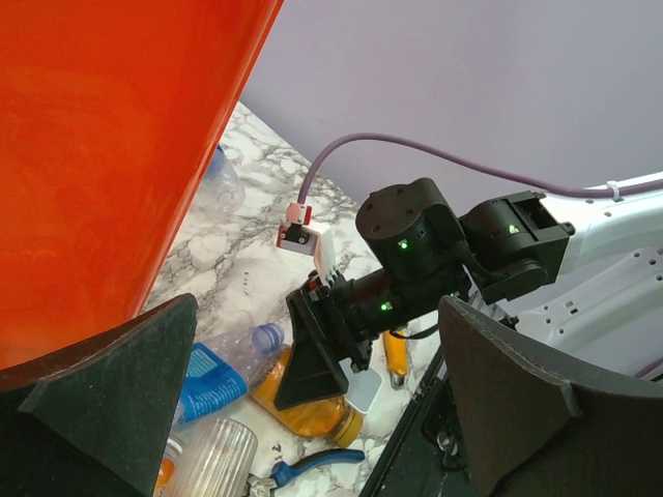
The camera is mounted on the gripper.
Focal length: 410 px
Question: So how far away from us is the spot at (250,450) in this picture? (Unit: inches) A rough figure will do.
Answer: 13 inches.

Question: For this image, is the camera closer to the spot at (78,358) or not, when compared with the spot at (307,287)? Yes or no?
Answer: Yes.

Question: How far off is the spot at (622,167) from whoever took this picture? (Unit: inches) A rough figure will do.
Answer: 25 inches.

